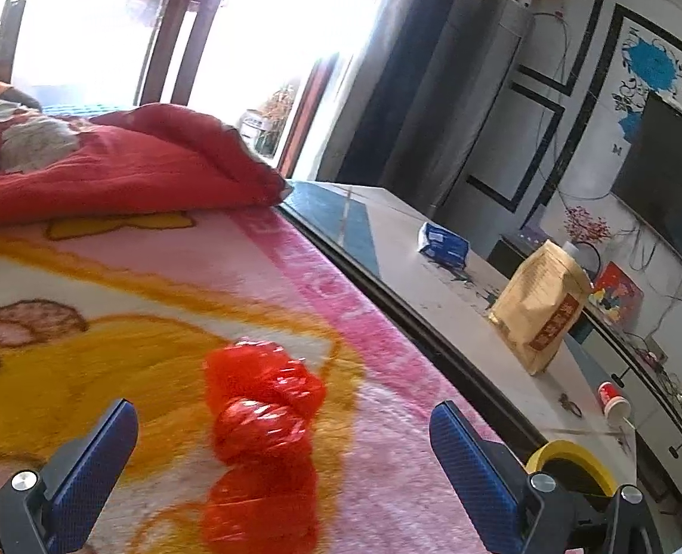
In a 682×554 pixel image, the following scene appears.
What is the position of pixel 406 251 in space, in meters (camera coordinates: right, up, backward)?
(0.178, 0.071, -0.993)

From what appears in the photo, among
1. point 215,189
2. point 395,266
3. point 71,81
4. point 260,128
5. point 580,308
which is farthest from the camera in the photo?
point 260,128

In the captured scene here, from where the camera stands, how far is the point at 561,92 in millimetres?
1840

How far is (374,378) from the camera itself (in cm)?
29.6

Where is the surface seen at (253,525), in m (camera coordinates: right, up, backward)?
(-0.033, -0.103, -0.123)

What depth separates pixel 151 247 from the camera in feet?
1.019

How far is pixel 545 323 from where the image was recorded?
701 mm

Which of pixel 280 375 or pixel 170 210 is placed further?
pixel 170 210

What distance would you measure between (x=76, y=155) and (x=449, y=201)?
7.873ft

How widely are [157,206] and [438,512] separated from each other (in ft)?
1.265

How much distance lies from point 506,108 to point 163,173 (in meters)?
2.406

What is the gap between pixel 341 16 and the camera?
5.089 feet

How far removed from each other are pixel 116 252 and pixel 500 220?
237.8 centimetres

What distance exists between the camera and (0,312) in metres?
0.171

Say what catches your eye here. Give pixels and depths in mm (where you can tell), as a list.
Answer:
- red cup [613,395]
- yellow-rimmed bin [568,458]: 420 mm
- blue packet [443,243]: 1039 mm
- brown paper bag [541,306]: 717 mm
- crumpled red plastic bag [267,449]: 148 mm
- low table [407,234]: 1112 mm

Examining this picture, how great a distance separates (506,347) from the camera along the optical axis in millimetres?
781

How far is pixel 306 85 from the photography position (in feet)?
5.890

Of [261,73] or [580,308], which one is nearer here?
[580,308]
